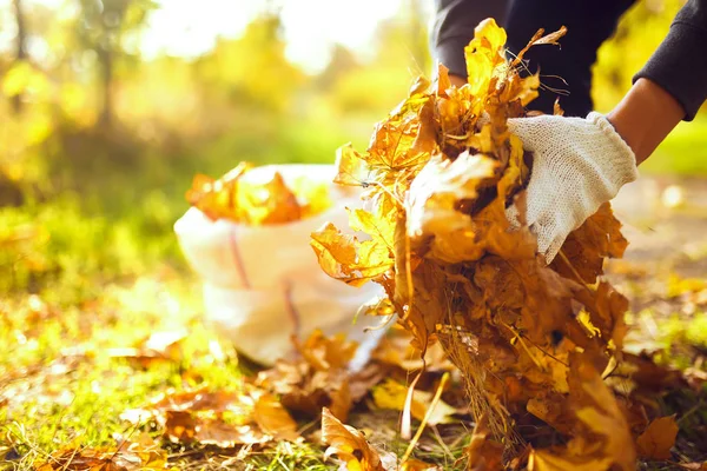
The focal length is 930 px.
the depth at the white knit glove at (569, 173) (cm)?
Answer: 94.2 cm
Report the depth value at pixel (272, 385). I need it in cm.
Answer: 121.2 cm
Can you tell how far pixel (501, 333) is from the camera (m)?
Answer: 0.961 m
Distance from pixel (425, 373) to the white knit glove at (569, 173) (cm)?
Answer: 42.4 cm
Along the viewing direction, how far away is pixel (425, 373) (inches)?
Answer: 49.7 in
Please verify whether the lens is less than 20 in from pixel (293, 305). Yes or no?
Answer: no
